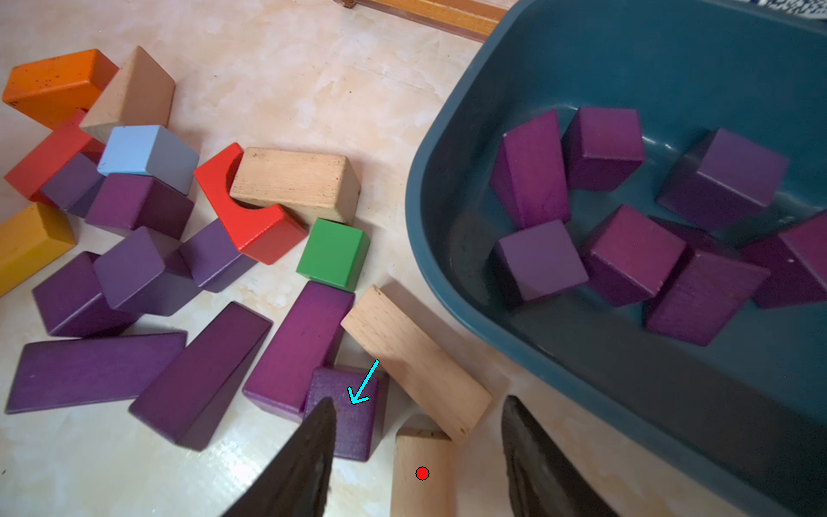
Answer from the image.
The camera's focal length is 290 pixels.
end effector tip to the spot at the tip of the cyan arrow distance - 4 centimetres
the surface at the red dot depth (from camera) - 12 centimetres
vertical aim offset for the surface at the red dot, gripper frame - 5 centimetres down
